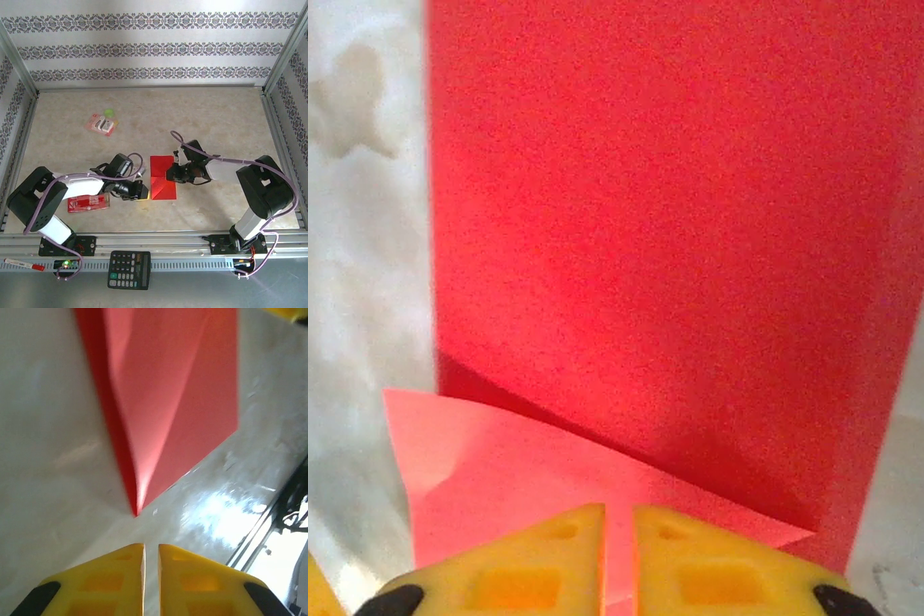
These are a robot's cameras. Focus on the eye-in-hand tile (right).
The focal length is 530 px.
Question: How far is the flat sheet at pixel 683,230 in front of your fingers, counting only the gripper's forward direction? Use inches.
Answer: 0.5 in.

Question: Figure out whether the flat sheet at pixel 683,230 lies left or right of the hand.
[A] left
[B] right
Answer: B

